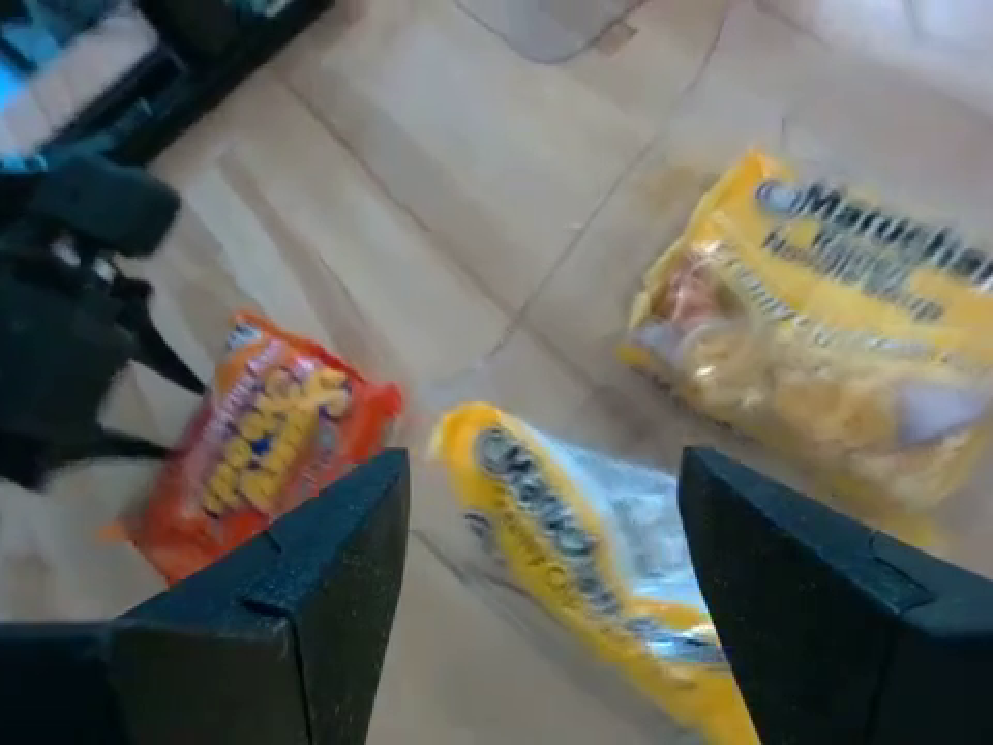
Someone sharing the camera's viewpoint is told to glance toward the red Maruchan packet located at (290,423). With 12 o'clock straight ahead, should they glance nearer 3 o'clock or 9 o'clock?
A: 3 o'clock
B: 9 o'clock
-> B: 9 o'clock
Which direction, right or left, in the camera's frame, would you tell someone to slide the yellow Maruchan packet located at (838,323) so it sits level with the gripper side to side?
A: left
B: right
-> A: left
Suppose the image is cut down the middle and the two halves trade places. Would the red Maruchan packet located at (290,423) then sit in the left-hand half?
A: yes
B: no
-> B: no
